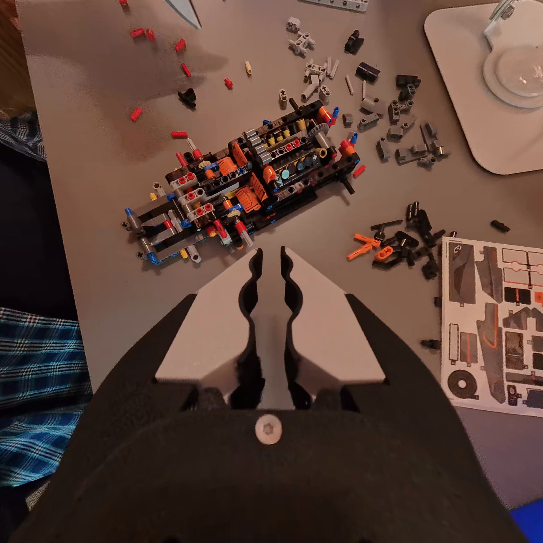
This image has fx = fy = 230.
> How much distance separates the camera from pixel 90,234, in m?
Estimated at 0.219 meters.
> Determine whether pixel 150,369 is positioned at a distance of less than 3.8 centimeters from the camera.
No
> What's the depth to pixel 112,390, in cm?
Close to 6.0 centimeters.
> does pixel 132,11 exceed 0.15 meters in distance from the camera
Yes
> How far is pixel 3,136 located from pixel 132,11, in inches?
Straight line: 8.3 inches.
